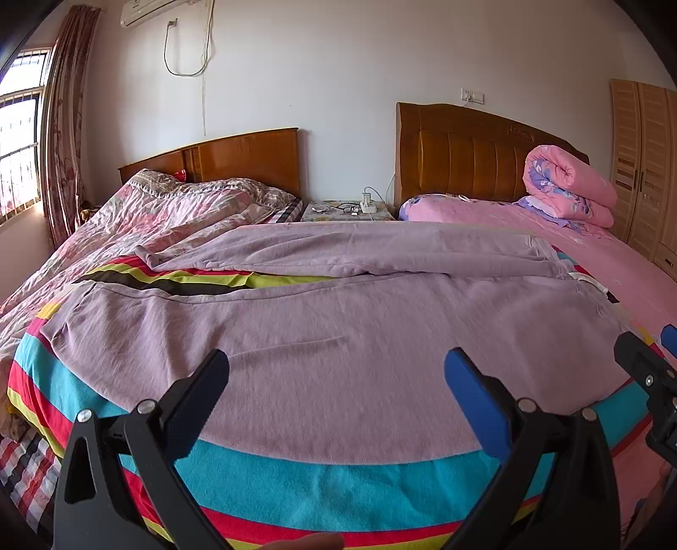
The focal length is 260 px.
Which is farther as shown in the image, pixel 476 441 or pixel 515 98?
pixel 515 98

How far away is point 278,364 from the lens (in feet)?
0.779

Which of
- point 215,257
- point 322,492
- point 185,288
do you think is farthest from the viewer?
point 215,257

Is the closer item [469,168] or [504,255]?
[504,255]

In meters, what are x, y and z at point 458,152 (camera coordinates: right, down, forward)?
(0.746, -0.761, 1.349)

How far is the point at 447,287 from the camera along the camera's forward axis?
334 mm

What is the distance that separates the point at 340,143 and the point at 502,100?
1.232 m

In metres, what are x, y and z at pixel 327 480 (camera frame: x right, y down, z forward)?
(-0.007, 0.144, 0.144)

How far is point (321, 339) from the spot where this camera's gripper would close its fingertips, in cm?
14.4

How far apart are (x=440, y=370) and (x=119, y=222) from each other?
177.2 centimetres

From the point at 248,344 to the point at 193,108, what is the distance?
188.9 centimetres

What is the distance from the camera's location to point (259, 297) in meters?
0.336

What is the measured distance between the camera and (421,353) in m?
0.244

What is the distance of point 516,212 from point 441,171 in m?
0.518

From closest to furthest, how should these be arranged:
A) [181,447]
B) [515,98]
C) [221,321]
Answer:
[181,447] < [221,321] < [515,98]

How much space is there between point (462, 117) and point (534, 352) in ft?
5.325

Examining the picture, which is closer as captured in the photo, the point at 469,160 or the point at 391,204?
the point at 469,160

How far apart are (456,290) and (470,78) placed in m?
1.779

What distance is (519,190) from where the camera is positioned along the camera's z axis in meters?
1.389

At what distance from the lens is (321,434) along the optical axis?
174mm

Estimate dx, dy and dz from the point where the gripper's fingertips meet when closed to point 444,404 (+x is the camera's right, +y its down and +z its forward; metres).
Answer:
(0.090, 0.073, 0.058)

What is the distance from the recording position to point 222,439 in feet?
0.545

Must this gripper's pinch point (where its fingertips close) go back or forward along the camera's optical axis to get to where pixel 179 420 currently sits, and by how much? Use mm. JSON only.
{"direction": "back", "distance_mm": 67}

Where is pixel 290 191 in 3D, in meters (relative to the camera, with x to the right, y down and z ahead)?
(-0.301, -0.556, 1.636)

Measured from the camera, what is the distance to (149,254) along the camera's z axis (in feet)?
1.615

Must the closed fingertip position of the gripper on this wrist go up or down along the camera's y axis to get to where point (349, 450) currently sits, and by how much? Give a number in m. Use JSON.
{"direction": "down", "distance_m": 0.092}

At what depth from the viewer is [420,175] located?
144.3 cm
